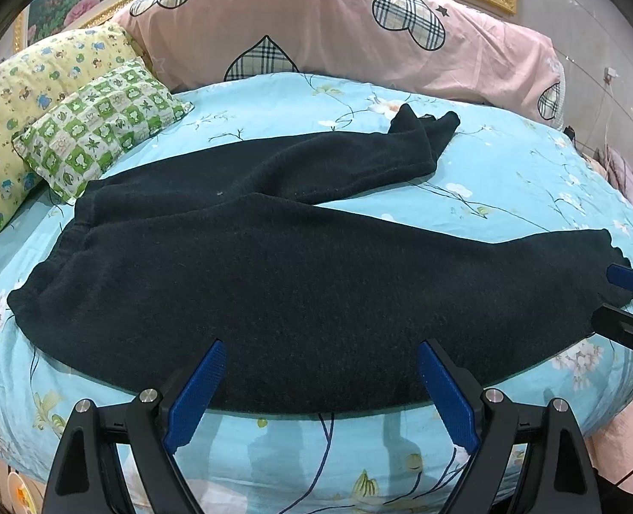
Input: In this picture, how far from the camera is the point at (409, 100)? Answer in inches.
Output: 18.9 in.
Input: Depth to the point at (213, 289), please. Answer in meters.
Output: 0.149 m.
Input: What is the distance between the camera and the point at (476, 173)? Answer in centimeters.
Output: 27.5 cm.
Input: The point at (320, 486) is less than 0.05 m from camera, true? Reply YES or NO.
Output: NO.
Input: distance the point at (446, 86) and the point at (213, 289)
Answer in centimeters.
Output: 70.0 cm.
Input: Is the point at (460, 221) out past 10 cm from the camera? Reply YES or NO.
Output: YES.
